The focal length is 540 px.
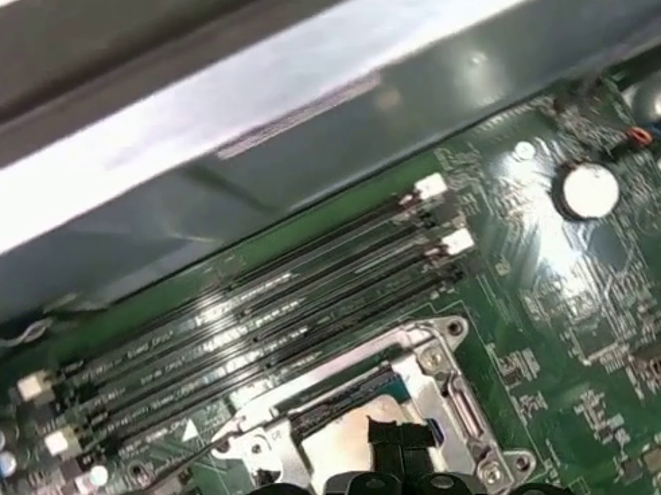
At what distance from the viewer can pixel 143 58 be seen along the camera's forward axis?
47 mm

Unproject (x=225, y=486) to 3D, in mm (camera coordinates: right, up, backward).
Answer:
(-38, -88, -199)

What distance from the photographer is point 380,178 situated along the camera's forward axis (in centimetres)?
19.6

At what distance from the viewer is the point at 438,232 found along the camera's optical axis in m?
0.189

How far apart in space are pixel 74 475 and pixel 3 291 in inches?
3.34

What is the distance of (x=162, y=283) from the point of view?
7.88 inches

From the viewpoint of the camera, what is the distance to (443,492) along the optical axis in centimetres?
11.0

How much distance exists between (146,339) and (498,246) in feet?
0.441

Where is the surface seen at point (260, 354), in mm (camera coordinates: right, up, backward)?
(-25, -39, -198)

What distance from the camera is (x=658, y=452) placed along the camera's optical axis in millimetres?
191

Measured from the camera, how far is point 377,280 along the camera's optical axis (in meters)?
0.195

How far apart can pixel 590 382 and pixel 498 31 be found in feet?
0.495

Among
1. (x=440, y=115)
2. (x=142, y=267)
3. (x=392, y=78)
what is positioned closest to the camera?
(x=392, y=78)

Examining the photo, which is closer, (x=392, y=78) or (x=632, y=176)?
(x=392, y=78)

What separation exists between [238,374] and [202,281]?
37mm

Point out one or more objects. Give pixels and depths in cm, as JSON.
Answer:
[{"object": "pale cpu", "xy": [338, 447], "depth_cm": 19.0}, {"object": "round silver coin battery", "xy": [591, 188], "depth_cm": 18.9}]

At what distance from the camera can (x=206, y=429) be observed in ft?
0.655

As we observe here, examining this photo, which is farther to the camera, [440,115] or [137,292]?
[137,292]
